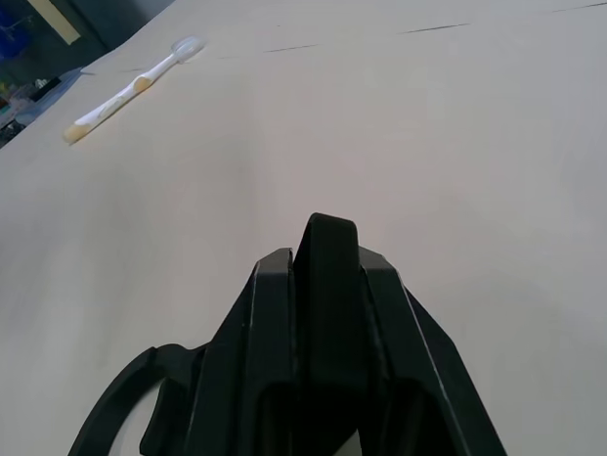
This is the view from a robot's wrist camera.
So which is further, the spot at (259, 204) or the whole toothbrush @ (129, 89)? The whole toothbrush @ (129, 89).
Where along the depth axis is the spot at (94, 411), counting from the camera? 13.2 cm.
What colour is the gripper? The gripper is black.
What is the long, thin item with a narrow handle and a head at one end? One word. Toothbrush
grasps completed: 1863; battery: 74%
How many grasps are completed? 1863 grasps
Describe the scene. A black gripper reaches over a broad, pale surface that is mostly empty. A white and orange-yellow toothbrush lies near the far left edge. Beyond that edge is a darker background with some blurry clutter and a bit of blue.
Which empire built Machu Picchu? The Inca Empire built Machu Picchu in the 15th century.
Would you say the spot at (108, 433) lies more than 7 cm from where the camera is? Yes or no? Yes.
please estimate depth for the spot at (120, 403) 13.2 cm.
